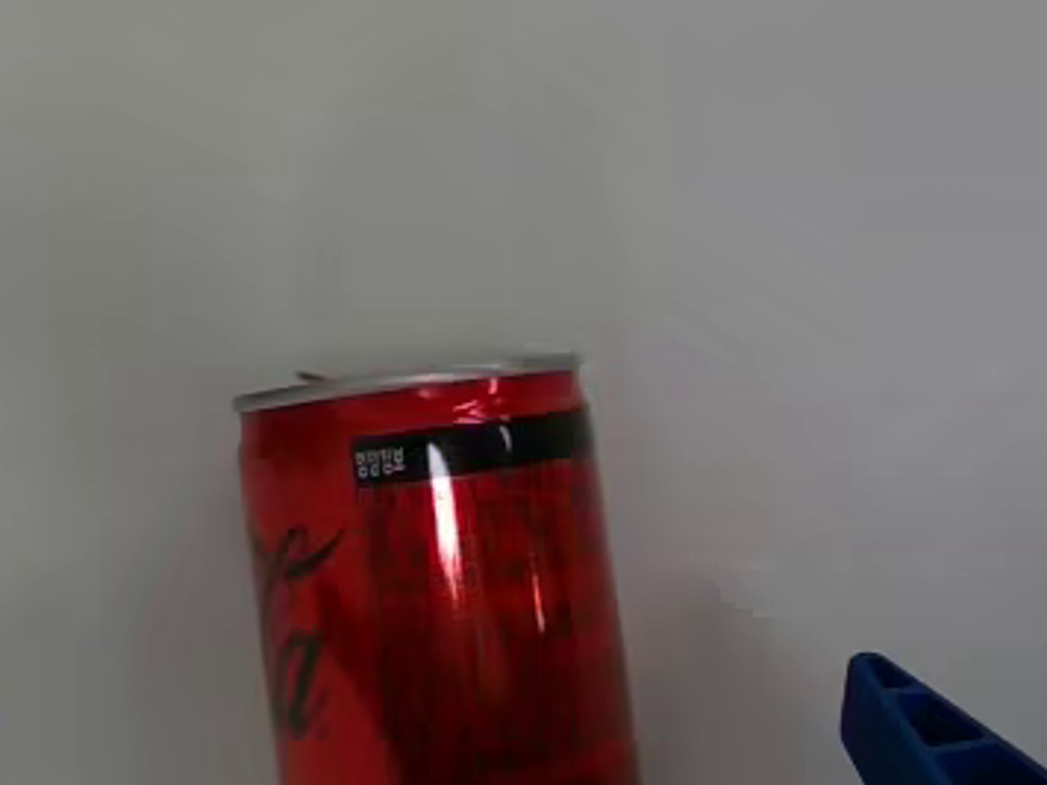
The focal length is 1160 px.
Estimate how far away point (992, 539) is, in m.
0.178
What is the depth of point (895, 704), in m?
0.126
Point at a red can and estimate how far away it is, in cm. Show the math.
Location: (457, 762)
Edges: (282, 782), (635, 737)
Size in pixels = √((635 − 282)² + (782 − 737)²) = 356 px
Physical size ≈ 4.9 cm
Distance from the camera = focal length × physical size ÷ size in pixels = 1160 × 4.9 ÷ 356 = 16.0 cm
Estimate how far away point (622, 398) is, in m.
0.191
